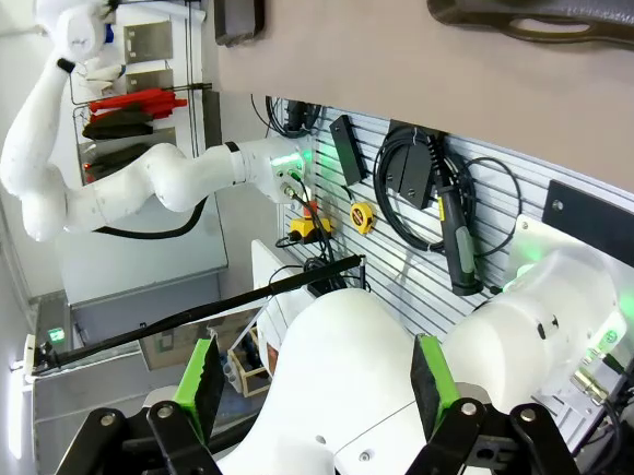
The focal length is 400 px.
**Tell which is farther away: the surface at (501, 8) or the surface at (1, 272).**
surface at (1, 272)

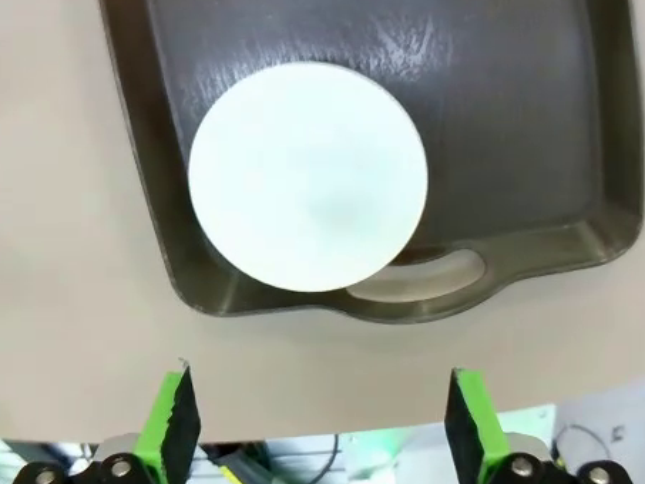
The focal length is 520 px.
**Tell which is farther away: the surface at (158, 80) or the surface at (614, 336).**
surface at (614, 336)

